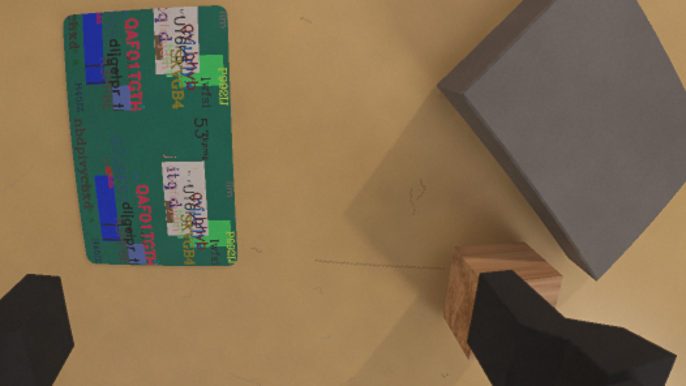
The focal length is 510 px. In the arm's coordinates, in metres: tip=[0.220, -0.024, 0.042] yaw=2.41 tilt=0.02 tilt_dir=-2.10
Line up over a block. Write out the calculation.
Block: at (485, 261)
Where the gripper would land: (269, 226)
Offset right in the picture: about 0.072 m
Offset up in the picture: about -0.010 m
Picture right, in the arm's axes = (cos(yaw), sin(yaw)) = (cos(2.41), sin(2.41)) = (-0.744, 0.668)
Picture up, in the arm's axes = (-sin(yaw), cos(yaw)) = (-0.668, -0.744)
Move = offset right * picture right + offset up * picture up = 0.072 * (-0.744, 0.668) + (-0.010) * (-0.668, -0.744) = (-0.047, 0.056) m
New position = tip + move = (0.220, -0.024) + (-0.047, 0.056) = (0.173, 0.032) m
Distance to move = sqrt((-0.047)^2 + 0.056^2) = 0.073 m
Lined up before moving (within 0.02 m)? 0.073 >= 0.02, so no
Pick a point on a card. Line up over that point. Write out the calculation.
Card: at (153, 134)
Where the gripper would land: (269, 226)
Offset right in the picture: about -0.037 m
Offset up in the picture: about 0.032 m
Picture right, in the arm's axes = (cos(yaw), sin(yaw)) = (cos(2.41), sin(2.41)) = (-0.744, 0.668)
Picture up, in the arm's axes = (-sin(yaw), cos(yaw)) = (-0.668, -0.744)
Move = offset right * picture right + offset up * picture up = -0.037 * (-0.744, 0.668) + 0.032 * (-0.668, -0.744) = (0.006, -0.049) m
New position = tip + move = (0.220, -0.024) + (0.006, -0.049) = (0.226, -0.073) m
Distance to move = sqrt(0.006^2 + (-0.049)^2) = 0.049 m
Lined up before moving (within 0.02 m)? 0.049 >= 0.02, so no
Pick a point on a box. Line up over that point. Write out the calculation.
Box: at (582, 109)
Where the gripper would land: (269, 226)
Offset right in the picture: about 0.096 m
Offset up in the picture: about 0.042 m
Picture right, in the arm's axes = (cos(yaw), sin(yaw)) = (cos(2.41), sin(2.41)) = (-0.744, 0.668)
Picture up, in the arm's axes = (-sin(yaw), cos(yaw)) = (-0.668, -0.744)
Move = offset right * picture right + offset up * picture up = 0.096 * (-0.744, 0.668) + 0.042 * (-0.668, -0.744) = (-0.099, 0.033) m
New position = tip + move = (0.220, -0.024) + (-0.099, 0.033) = (0.121, 0.009) m
Distance to move = sqrt((-0.099)^2 + 0.033^2) = 0.104 m
Lined up before moving (within 0.02 m)? 0.104 >= 0.02, so no
